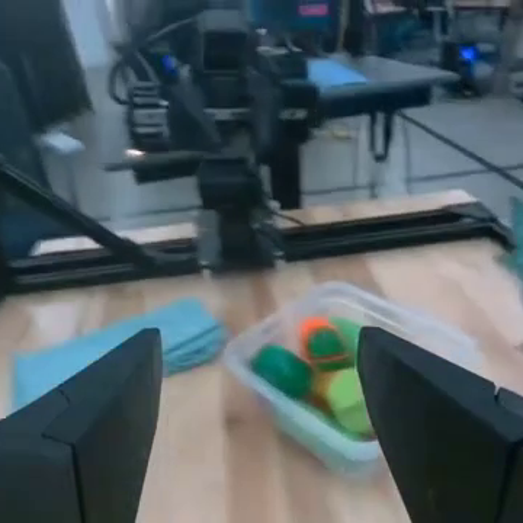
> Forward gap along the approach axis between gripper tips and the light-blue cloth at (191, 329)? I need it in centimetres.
about 39.2 centimetres
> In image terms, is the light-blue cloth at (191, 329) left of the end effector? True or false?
true
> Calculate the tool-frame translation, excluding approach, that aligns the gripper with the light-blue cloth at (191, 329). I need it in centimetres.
left 4.2 centimetres; down 20.7 centimetres
